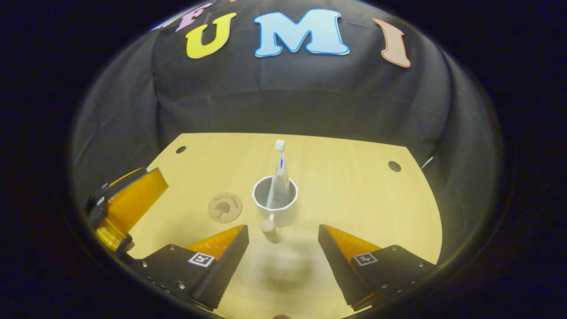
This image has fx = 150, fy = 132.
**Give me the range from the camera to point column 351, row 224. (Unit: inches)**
9.9 in or so.

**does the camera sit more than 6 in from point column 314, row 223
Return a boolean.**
true

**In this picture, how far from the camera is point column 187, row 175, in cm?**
Maybe 38.2 cm.

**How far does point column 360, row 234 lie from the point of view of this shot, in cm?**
23.0 cm, roughly.

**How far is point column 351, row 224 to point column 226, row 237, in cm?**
Close to 25.4 cm.

